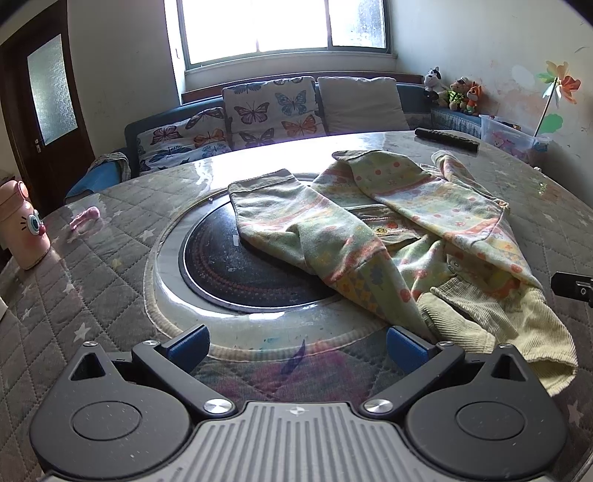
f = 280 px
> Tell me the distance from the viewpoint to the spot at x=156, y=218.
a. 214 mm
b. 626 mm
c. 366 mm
c
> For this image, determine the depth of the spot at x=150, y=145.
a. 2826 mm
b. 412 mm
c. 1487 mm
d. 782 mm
c
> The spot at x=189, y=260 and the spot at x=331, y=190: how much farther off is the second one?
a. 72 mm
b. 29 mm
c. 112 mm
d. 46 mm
a
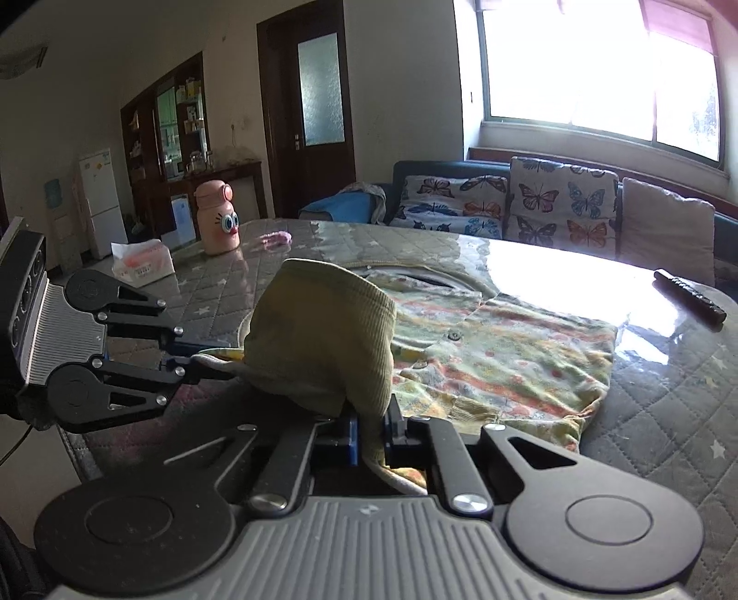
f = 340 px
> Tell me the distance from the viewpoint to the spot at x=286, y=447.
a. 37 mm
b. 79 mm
b
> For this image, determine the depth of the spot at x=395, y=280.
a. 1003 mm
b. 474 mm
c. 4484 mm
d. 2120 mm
b
